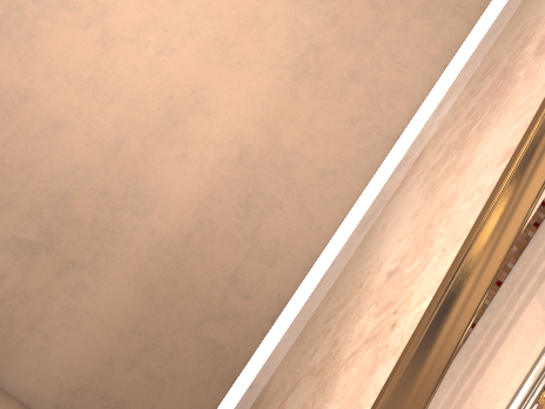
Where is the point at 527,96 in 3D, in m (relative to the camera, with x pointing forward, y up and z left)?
(4.19, 0.43, -1.02)

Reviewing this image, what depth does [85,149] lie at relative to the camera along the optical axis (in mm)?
5900

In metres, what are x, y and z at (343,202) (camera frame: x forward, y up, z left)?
(6.09, 0.01, -0.42)

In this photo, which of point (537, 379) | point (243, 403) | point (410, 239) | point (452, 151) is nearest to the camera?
point (537, 379)

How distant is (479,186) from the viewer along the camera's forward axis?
13.0 feet

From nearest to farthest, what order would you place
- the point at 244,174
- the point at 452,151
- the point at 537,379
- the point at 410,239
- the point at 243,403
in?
1. the point at 537,379
2. the point at 410,239
3. the point at 452,151
4. the point at 243,403
5. the point at 244,174

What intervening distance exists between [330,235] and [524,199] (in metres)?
3.35

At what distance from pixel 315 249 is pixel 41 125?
172cm

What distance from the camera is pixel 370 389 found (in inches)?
137

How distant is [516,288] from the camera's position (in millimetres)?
2944

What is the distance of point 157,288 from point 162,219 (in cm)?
40

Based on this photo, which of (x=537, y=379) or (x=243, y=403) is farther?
(x=243, y=403)

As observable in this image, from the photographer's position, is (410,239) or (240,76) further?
(240,76)

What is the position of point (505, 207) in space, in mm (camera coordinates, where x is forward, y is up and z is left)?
(2708, -9, -605)

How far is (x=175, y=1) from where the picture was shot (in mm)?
6073

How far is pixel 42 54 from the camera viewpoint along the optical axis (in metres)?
5.92

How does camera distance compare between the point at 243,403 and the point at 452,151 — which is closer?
the point at 452,151

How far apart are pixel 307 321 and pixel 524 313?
276 cm

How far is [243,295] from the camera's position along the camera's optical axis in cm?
594

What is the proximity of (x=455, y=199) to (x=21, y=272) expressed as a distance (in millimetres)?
2695

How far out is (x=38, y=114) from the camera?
5881 mm

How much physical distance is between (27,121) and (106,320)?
121 cm

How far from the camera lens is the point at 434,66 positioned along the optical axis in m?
6.27
